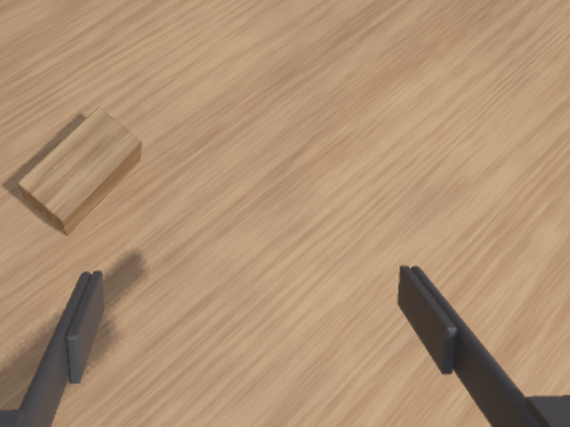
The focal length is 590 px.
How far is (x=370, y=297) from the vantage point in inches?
11.71

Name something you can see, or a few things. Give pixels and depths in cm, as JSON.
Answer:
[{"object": "block", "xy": [81, 170], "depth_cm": 25.2}]

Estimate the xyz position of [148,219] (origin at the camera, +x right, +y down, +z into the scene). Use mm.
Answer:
(-65, 2, 280)

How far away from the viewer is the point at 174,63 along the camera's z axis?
30.7cm

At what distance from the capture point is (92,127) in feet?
0.850

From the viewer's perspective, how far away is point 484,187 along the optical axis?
1.092 feet

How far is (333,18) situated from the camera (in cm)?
34.2

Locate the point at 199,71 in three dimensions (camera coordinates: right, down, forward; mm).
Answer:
(-46, -77, 309)

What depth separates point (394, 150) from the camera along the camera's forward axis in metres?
0.326

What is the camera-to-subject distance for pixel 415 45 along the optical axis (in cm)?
35.1

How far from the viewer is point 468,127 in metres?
0.342
